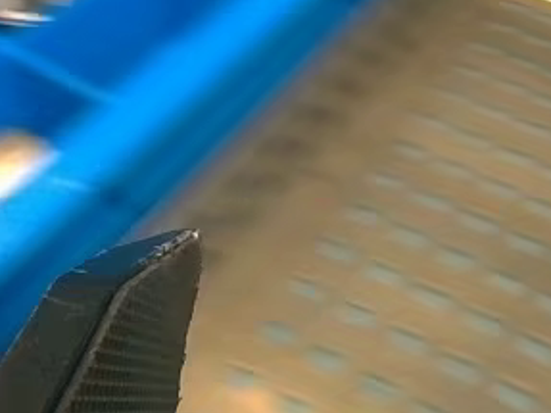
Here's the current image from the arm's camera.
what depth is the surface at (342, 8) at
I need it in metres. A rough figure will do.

The camera is 0.27 m from the surface at (342, 8).

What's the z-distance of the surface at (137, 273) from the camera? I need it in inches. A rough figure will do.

3 in, roughly.

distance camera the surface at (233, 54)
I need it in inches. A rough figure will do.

Roughly 9 in.

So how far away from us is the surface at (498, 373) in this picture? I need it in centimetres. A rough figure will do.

Around 20 cm.

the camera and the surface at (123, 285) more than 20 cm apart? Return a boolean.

false

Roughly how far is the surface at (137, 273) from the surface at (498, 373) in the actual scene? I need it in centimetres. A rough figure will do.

That's roughly 14 cm.

